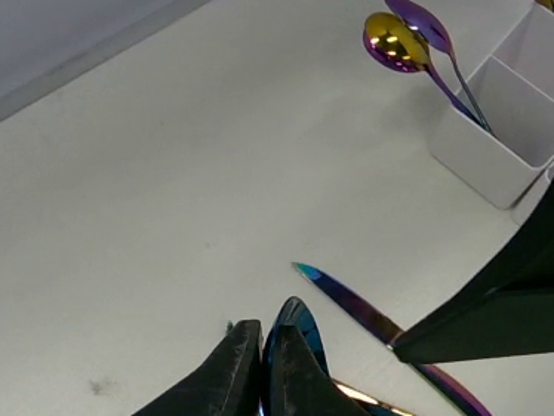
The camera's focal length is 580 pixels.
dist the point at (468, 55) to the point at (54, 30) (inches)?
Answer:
I get 15.8 inches.
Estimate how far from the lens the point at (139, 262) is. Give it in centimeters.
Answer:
47.7 centimeters from the camera.
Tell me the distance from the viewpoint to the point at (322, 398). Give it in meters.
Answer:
I'd estimate 0.090 meters.
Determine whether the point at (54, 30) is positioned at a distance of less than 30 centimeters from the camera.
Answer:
Nope.
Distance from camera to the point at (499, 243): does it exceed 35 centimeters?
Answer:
Yep.
